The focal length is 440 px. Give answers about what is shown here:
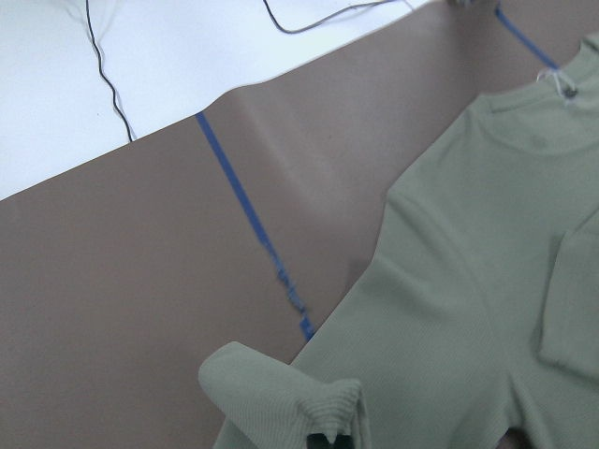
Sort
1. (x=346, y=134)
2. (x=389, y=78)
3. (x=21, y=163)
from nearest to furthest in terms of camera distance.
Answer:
(x=346, y=134)
(x=389, y=78)
(x=21, y=163)

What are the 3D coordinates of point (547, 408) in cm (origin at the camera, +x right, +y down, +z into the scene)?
(20.3, 14.9, 35.6)

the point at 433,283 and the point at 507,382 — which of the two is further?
the point at 433,283

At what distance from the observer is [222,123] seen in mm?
522

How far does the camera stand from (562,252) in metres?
0.41

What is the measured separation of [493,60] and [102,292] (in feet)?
1.71

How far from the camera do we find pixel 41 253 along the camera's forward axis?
0.46 metres

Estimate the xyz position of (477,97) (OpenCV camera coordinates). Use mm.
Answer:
(208, -151, 508)

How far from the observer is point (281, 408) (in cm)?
18.4

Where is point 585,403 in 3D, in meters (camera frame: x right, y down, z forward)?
(0.234, 0.145, 0.355)

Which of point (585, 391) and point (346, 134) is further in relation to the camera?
point (346, 134)

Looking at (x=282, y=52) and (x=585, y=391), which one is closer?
(x=585, y=391)

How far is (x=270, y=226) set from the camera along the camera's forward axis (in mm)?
454

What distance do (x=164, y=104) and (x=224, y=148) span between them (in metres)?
0.24

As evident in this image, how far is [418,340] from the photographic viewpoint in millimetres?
390

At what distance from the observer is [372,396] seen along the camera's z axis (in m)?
0.37

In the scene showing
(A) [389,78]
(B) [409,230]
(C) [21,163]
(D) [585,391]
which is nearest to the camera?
(D) [585,391]

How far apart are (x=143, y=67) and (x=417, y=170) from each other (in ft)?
1.67

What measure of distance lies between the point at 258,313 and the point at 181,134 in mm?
244

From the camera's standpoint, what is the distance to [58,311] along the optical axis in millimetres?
431

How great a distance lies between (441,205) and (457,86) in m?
0.17

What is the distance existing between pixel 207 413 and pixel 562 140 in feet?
1.49

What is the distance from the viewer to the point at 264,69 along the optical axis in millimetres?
703
